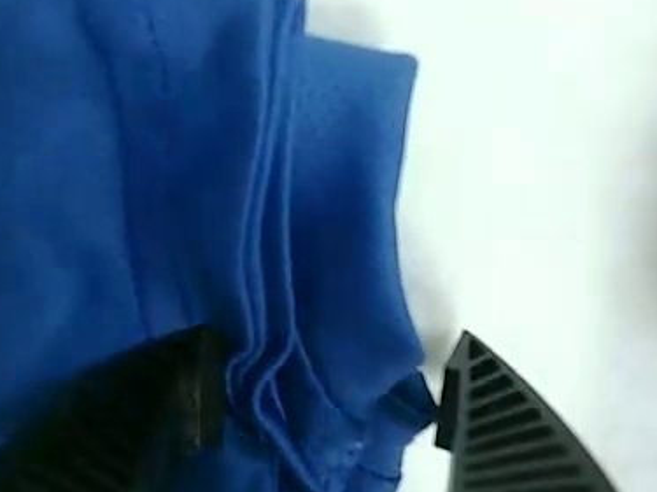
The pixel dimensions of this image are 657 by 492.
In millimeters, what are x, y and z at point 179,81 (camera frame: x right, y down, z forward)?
(-18, -20, 93)

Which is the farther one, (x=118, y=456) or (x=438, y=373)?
(x=438, y=373)

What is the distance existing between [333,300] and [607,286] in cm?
4.0

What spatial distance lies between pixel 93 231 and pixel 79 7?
0.099 ft

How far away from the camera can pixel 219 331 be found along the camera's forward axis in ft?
0.36

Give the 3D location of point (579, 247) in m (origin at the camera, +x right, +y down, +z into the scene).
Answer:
(0.035, 0.000, 0.115)

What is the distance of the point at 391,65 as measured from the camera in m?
0.10

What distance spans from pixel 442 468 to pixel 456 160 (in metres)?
0.05

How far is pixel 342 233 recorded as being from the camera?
0.10m

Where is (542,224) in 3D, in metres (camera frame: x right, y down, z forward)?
(0.030, -0.003, 0.113)

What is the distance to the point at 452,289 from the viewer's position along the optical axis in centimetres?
11.6

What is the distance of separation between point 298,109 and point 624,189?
47 mm

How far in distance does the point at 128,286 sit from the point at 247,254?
19mm

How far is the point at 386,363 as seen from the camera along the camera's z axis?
11.0 cm

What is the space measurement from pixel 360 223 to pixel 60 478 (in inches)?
1.91

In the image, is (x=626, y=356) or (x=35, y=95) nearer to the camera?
(x=35, y=95)

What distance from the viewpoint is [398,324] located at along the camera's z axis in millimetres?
108

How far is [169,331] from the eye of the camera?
11.3 centimetres

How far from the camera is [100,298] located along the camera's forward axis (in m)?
0.11

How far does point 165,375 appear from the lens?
0.11 metres
